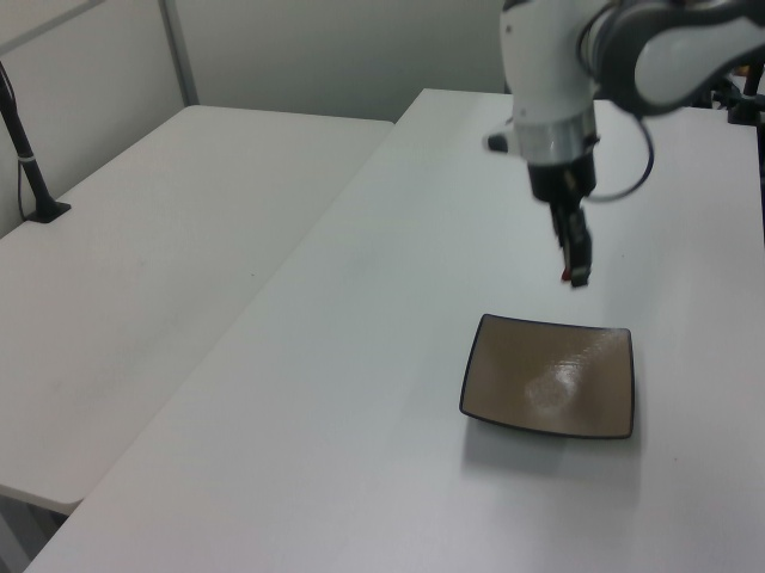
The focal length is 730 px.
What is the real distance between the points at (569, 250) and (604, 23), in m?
0.249
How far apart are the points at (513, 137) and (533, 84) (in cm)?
7.9
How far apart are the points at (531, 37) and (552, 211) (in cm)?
22.9
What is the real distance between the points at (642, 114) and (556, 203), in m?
0.160
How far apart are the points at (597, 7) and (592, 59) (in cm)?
5.3
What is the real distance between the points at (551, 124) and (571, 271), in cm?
20.4
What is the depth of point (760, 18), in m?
0.660
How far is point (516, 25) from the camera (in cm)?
73.8
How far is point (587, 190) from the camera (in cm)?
83.2
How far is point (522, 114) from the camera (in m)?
0.792
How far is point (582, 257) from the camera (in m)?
0.868
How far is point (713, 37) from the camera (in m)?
0.660
